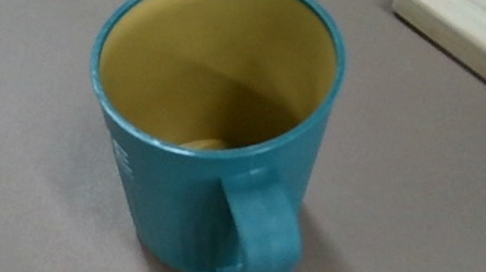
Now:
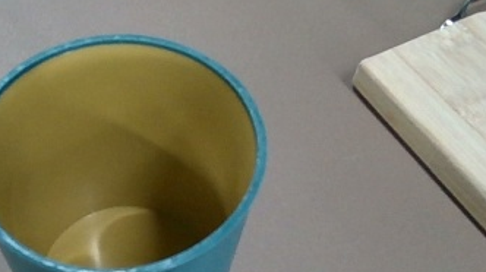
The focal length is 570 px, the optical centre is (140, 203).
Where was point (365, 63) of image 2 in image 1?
out of view
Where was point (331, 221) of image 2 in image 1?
[393, 127]
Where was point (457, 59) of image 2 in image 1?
out of view
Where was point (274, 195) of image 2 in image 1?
[336, 111]
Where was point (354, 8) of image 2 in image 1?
out of view
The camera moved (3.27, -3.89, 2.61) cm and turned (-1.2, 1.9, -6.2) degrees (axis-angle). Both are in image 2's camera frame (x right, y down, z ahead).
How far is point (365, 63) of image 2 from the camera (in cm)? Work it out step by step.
Match in image 1: out of view, so can't triangulate
Depth ~ 28.5 cm
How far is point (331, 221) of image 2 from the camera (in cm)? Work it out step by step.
Match in image 1: (393, 127)
Lens distortion: small
Corrected for the turn = (393, 127) rotated by (1.2, -1.9, 6.2) degrees = (379, 142)
Disparity in y = 142 - 221 = -79 px
Pixels from centre = 142 - 203 = -61 px
Depth = (focal length * move down - pixels from centre * move ahead) / disparity = (570 * (-3.89) - (-61) * 2.61) / (-79) = (-2217.3 - (-159.21)) / (-79) = -2058.09 / (-79) = 26.1 cm
